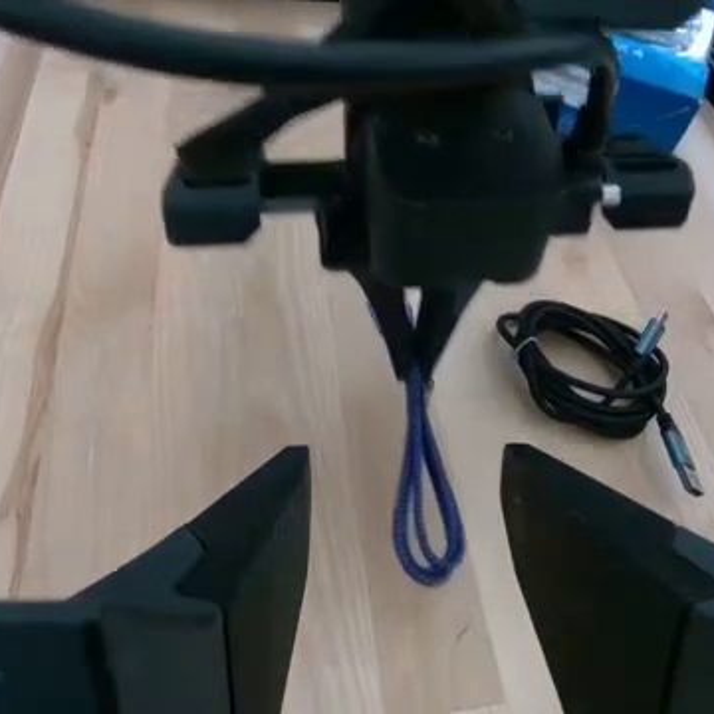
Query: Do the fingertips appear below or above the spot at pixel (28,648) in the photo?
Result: The fingertips appear above the spot at pixel (28,648) in the photo.
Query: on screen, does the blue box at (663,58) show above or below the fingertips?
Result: The blue box at (663,58) appears above the fingertips in the image.
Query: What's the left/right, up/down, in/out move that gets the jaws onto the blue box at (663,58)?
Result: Looks like 202 millimeters to the right, 94 millimeters up and 360 millimeters forward.
